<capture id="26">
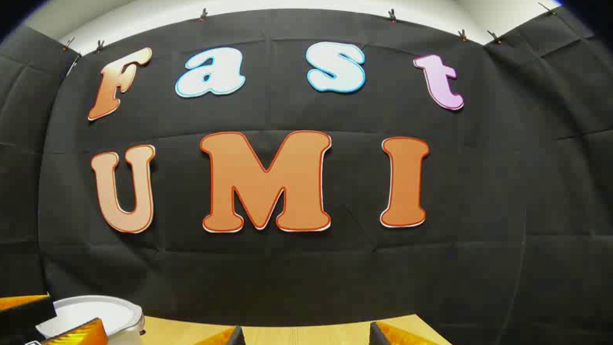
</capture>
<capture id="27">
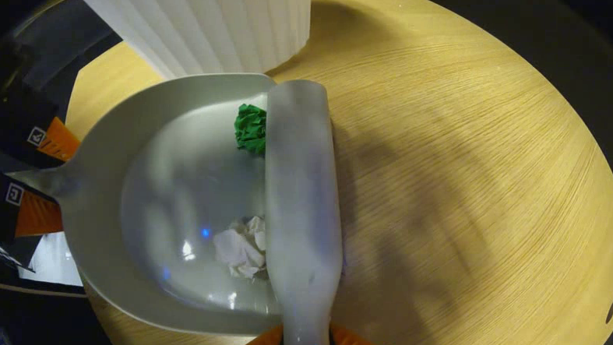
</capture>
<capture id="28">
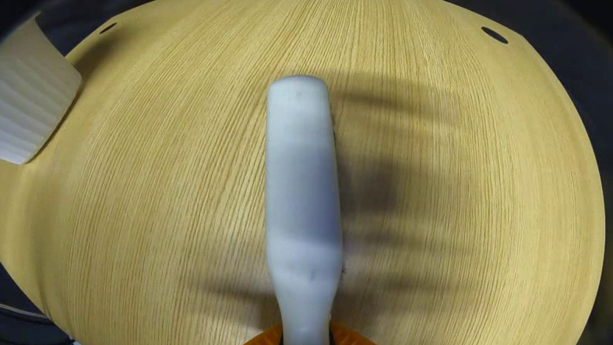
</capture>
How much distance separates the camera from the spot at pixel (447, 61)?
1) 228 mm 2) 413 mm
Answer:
1
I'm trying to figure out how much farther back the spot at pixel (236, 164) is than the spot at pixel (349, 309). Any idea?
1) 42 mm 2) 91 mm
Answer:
1
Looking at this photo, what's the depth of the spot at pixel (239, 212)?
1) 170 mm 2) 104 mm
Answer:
1
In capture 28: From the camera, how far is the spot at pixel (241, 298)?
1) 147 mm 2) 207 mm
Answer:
1
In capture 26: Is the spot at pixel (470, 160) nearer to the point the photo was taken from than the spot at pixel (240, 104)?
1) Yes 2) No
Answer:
2
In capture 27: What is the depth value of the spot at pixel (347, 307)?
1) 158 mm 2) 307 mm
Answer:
1
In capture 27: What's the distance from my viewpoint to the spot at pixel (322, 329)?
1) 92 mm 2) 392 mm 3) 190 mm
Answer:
1
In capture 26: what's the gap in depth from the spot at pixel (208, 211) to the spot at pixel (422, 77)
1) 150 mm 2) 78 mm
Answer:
1
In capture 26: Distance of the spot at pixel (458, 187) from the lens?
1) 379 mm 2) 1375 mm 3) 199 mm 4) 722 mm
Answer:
4
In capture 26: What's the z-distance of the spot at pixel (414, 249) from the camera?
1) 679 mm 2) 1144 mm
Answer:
1
